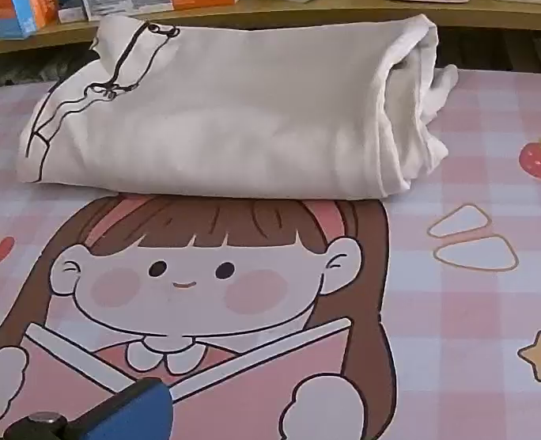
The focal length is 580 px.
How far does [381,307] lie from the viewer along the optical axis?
0.257m

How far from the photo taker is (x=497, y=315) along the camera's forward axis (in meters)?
0.241

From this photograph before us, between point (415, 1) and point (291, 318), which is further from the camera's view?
point (415, 1)

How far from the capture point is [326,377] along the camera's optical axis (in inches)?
9.22

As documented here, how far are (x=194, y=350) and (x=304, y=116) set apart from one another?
0.138 m

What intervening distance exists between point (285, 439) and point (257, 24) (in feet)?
1.123

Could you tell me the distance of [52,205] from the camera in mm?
366

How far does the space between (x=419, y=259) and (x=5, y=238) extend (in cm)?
25.0

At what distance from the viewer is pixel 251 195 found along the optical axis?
0.316 m

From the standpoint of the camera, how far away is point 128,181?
33.4 cm

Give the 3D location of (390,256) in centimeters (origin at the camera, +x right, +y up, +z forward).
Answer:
(5.7, -1.7, 28.0)

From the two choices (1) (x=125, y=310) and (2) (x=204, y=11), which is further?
(2) (x=204, y=11)

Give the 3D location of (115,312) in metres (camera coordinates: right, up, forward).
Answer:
(-0.078, -0.045, 0.284)

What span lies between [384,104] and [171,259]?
13.7cm

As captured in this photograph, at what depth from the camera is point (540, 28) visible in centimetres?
39.2

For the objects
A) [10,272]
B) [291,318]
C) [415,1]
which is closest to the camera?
[291,318]

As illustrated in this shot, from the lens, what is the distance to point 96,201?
35.8cm

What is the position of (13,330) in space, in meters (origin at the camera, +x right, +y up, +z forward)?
(-0.136, -0.056, 0.286)

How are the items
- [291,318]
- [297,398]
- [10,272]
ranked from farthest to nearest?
[10,272], [291,318], [297,398]

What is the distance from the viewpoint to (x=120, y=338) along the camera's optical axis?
10.65 inches

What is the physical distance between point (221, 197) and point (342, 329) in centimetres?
11.2

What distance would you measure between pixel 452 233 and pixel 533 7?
0.733 feet

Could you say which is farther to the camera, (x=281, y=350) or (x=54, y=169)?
(x=54, y=169)
